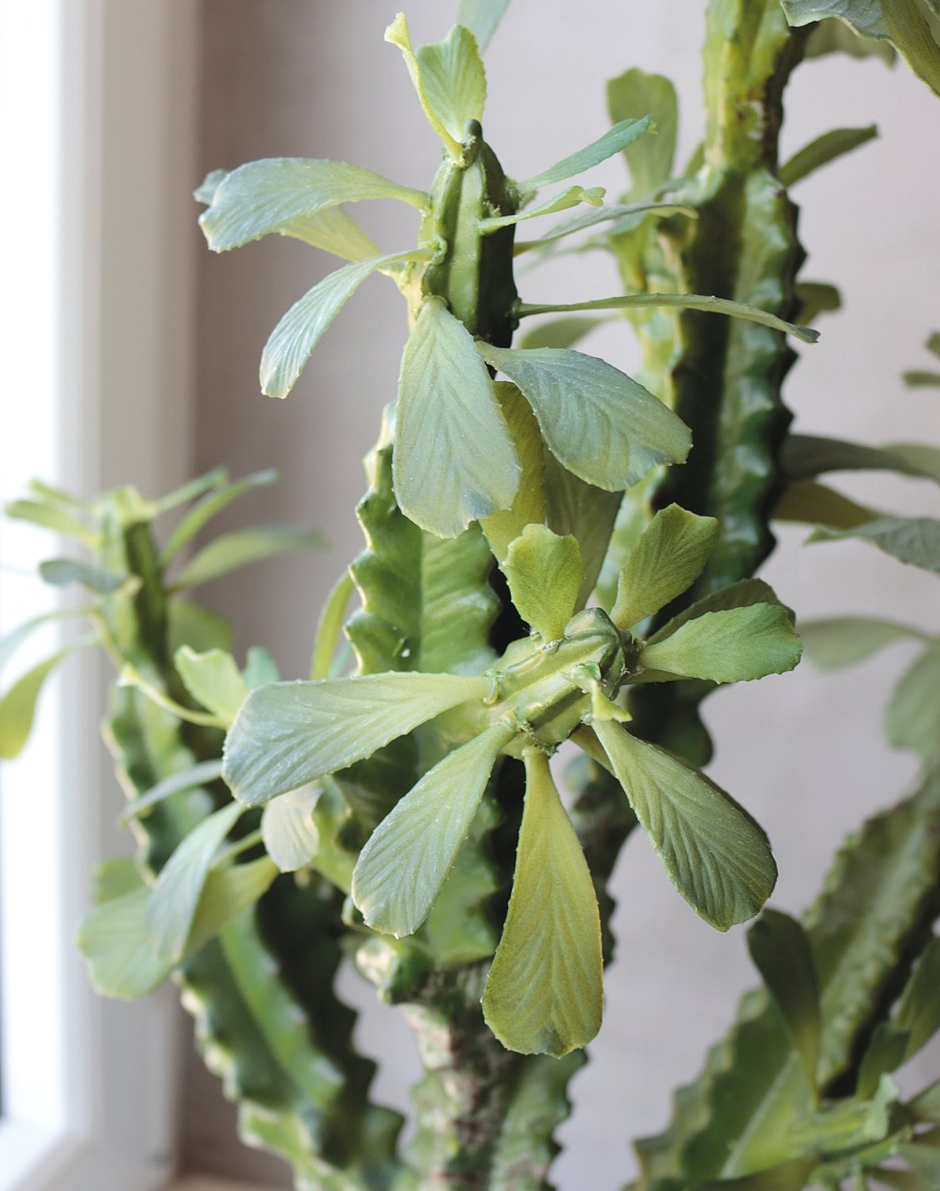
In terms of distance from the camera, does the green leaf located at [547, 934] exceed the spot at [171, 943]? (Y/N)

N

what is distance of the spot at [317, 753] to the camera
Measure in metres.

0.509m

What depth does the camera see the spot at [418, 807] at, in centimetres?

51.0cm

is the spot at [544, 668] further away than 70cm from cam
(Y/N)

N

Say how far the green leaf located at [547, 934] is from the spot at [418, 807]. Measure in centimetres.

5.5cm

